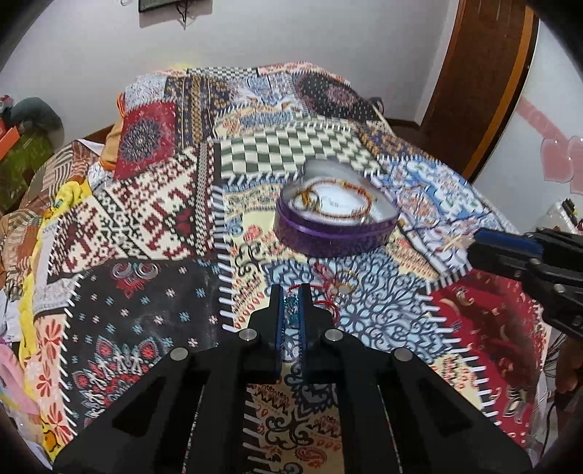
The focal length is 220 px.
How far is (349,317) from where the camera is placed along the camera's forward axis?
0.14 metres

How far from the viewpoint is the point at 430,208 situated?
237 mm

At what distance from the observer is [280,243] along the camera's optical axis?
172 millimetres

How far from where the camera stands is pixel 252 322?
89 millimetres

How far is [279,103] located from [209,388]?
24.35 inches

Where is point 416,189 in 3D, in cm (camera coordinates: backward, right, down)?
(-25.7, 16.3, -5.9)

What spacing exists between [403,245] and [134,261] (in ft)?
0.78

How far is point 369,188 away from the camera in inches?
7.74

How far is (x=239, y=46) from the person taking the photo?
930 mm

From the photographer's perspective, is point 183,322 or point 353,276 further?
point 353,276

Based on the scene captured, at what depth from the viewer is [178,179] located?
218mm

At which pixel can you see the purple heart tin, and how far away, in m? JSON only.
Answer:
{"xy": [333, 233], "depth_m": 0.152}

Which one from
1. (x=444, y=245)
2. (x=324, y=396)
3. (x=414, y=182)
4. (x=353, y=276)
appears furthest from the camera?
(x=414, y=182)

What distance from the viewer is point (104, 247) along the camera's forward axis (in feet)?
0.53

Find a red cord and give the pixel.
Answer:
(330, 305)

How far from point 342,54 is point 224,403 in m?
1.73

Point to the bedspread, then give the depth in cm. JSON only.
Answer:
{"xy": [146, 204], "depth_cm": 19.1}

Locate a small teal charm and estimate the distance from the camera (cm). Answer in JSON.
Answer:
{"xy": [290, 305], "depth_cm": 13.6}

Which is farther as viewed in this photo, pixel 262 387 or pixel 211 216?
pixel 211 216

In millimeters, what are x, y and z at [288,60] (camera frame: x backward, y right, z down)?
(-1103, -24, -1106)

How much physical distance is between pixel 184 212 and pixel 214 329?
12.0cm
